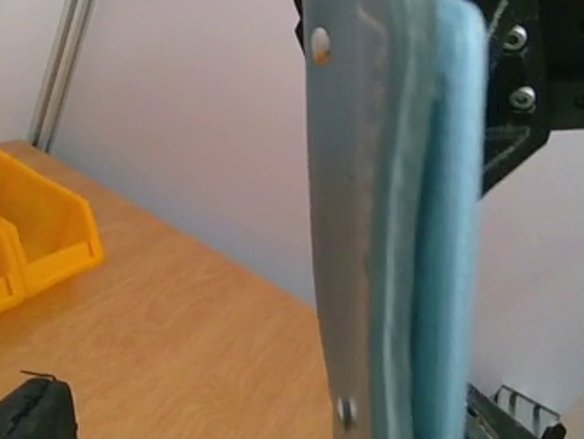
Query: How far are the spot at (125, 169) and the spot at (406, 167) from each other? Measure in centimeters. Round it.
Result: I get 92 cm.
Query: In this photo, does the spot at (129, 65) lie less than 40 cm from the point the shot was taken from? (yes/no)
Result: No
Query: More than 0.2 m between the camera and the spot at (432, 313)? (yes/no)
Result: No
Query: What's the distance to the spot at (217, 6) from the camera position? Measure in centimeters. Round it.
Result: 86 cm from the camera.
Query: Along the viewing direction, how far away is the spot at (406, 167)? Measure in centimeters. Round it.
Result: About 7 cm from the camera.
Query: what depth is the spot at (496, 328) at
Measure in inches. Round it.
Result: It's roughly 33 in from the lens.
